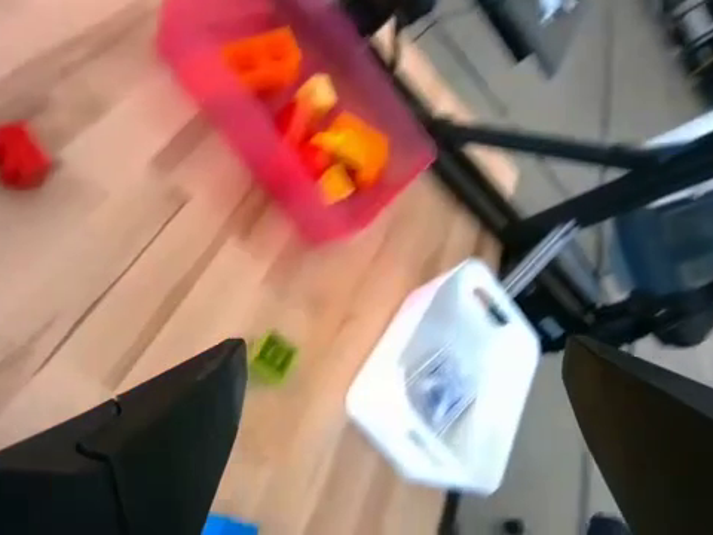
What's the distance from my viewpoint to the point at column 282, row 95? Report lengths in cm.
50.0 cm, roughly.
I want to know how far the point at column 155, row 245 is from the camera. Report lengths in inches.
About 14.4 in from the camera.
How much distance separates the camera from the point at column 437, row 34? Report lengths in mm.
About 2556 mm.
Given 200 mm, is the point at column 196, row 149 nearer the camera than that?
Nope
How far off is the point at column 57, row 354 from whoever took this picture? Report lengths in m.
About 0.303 m.
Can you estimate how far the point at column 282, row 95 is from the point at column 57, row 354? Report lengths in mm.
Around 325 mm, point to point.
